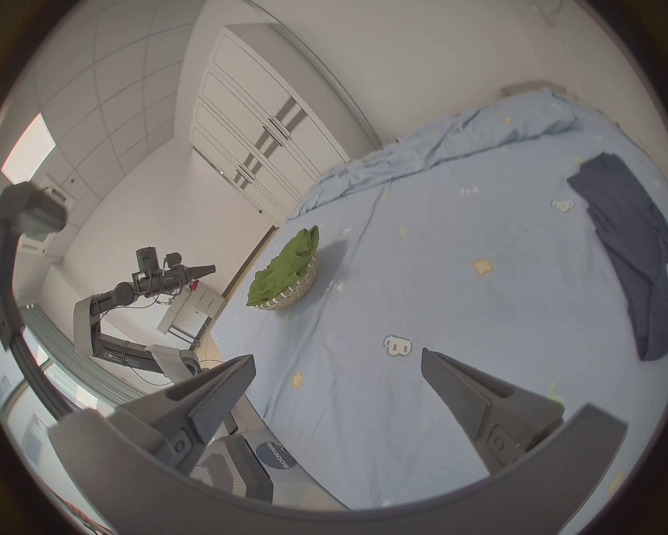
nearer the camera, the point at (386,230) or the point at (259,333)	the point at (386,230)
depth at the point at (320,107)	1.055 meters
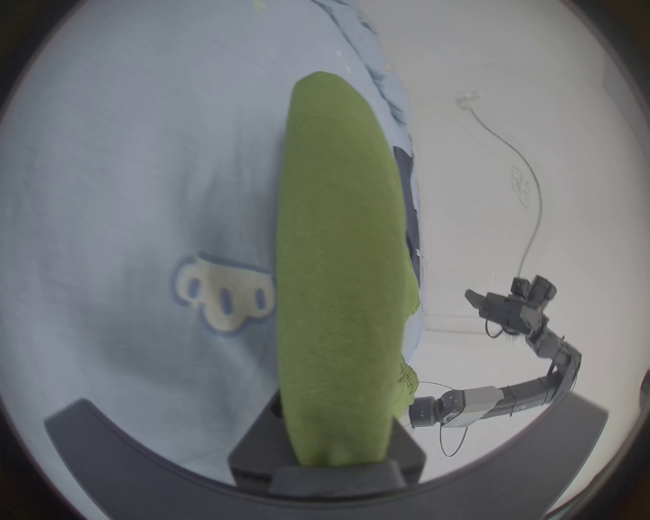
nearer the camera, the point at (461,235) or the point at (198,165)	the point at (198,165)
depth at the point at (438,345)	0.686 meters
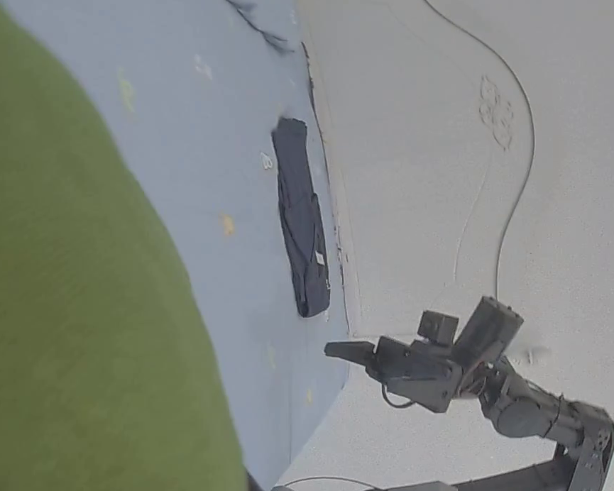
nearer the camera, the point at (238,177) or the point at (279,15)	the point at (238,177)
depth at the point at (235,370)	0.476 meters
